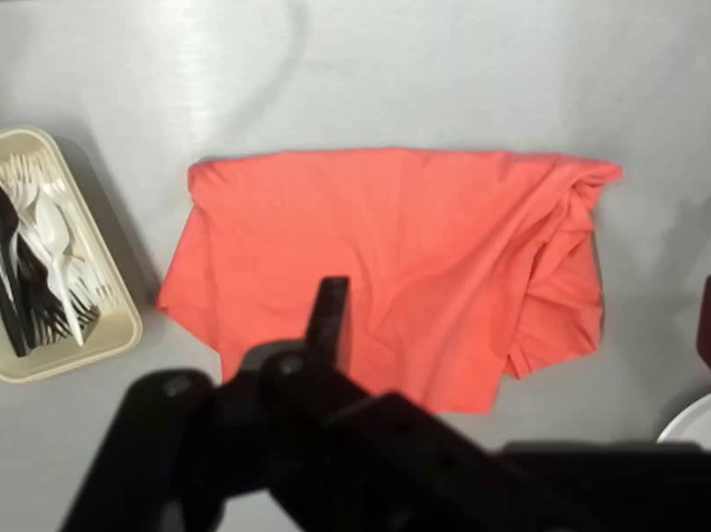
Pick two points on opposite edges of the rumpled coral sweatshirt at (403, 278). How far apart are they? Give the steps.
Real size ~ 41.1 cm
Edge pixels: (169, 267), (601, 289)
Size in pixels = sqrt((601 - 169)**2 + (289 - 267)**2) = 433 px
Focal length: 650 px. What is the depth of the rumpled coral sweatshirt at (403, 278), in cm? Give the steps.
Distance from the camera = focal length * real size / size in pixels = 650 * 41.1 / 433 = 61.7 cm
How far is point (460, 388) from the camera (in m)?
0.65
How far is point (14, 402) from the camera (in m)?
0.67
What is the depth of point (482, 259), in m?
0.58
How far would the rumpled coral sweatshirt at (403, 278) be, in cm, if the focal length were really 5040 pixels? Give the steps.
Distance from the camera = focal length * real size / size in pixels = 5040 * 41.1 / 433 = 478.4 cm
